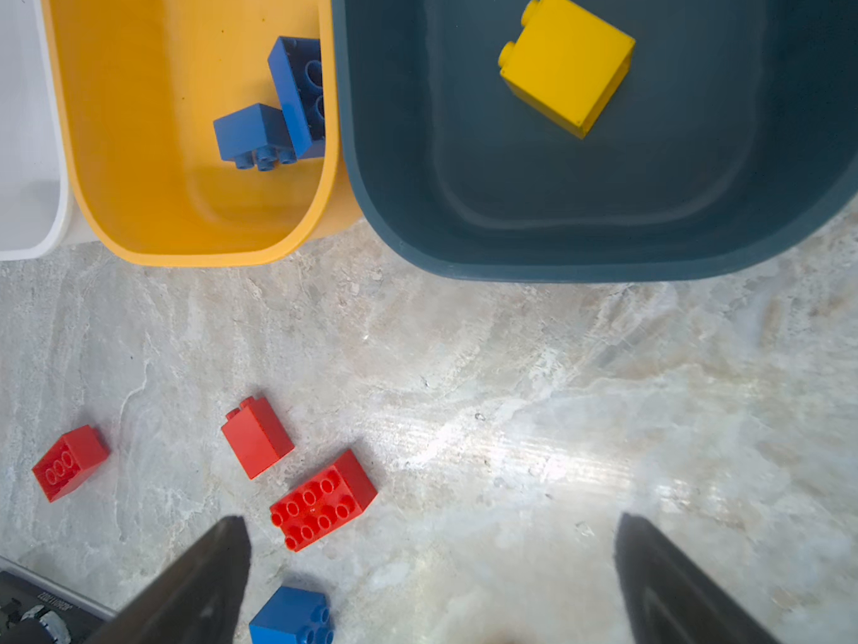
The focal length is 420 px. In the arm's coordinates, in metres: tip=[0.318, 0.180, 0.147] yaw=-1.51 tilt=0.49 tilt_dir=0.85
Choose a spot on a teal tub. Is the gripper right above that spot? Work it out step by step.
Teal tub: at (356, 117)
Spot straight below the gripper: (522, 368)
Gap right in the image ~ -0.053 m
Gap up in the image ~ 0.104 m
Image right, in the arm's axes = (cos(yaw), sin(yaw)) = (cos(-1.51), sin(-1.51)) = (0.061, -0.998)
Image up, in the arm's axes = (-sin(yaw), cos(yaw)) = (0.998, 0.061)
Move = gap right * image right + gap up * image up = -0.053 * (0.061, -0.998) + 0.104 * (0.998, 0.061) = (0.101, 0.059) m
Goal = tip + move = (0.318, 0.180) + (0.101, 0.059) = (0.419, 0.239) m
Distance to move = sqrt(0.101**2 + 0.059**2) = 0.117 m
Lined up (within 0.02 m)? 0.117 >= 0.02, so no
